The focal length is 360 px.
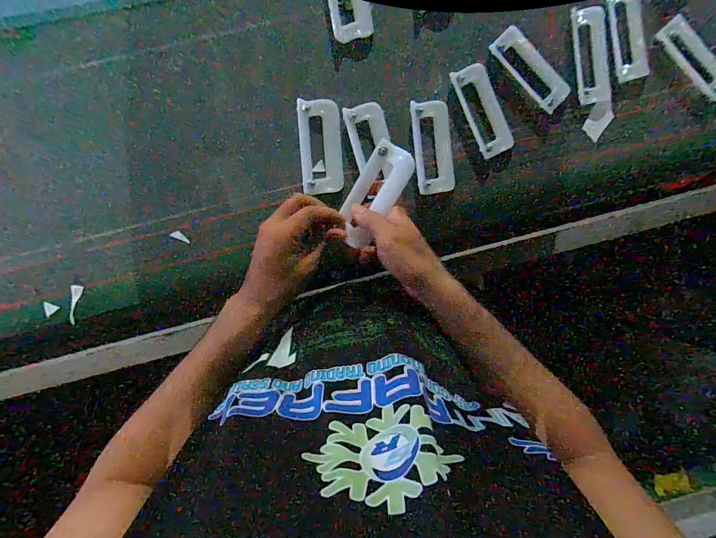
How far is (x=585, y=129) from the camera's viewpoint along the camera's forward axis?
0.503 m

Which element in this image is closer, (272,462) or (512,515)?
(512,515)

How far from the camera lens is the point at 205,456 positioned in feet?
0.850

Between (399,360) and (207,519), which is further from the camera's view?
(399,360)

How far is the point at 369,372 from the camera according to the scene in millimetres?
319

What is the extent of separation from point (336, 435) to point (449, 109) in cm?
43.2

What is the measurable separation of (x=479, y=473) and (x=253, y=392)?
19.8 cm

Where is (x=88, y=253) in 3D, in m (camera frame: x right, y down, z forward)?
(-0.371, -0.021, 0.495)

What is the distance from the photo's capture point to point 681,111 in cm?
49.9

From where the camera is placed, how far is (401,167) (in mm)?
402

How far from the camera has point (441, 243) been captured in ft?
1.642

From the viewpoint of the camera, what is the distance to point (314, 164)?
494mm

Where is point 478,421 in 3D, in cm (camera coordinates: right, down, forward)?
(10.1, 12.8, 30.0)

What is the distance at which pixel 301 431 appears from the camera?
279 mm

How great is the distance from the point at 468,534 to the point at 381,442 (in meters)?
0.074

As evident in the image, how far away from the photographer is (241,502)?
238 mm

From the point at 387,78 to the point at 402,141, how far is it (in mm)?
87

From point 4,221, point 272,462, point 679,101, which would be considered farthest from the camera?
point 679,101

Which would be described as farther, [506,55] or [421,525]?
[506,55]

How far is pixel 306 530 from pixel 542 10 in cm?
61.9

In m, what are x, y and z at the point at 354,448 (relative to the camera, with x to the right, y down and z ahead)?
(-0.002, 0.127, 0.255)

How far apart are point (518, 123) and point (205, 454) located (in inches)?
20.59

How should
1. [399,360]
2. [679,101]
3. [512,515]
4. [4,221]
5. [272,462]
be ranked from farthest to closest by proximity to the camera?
[679,101] → [4,221] → [399,360] → [272,462] → [512,515]
